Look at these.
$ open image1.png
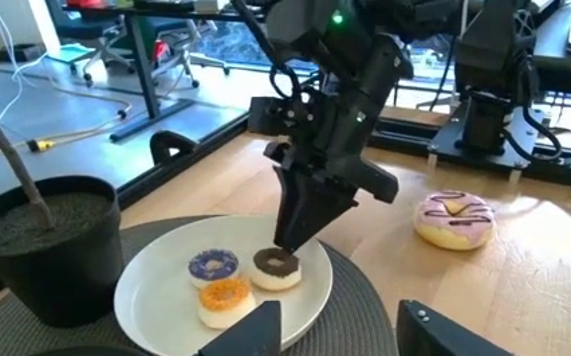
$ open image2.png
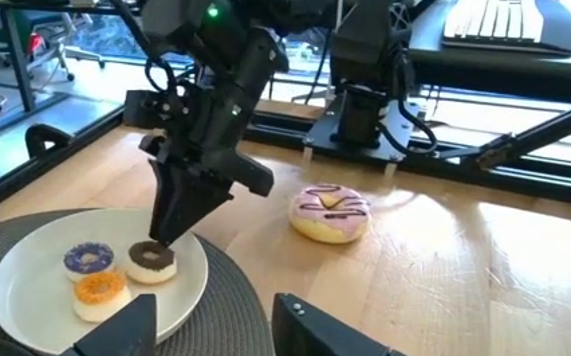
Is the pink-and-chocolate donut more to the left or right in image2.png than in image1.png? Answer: Left
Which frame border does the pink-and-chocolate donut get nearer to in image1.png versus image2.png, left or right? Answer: Right
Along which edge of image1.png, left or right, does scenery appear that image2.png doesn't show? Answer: Left
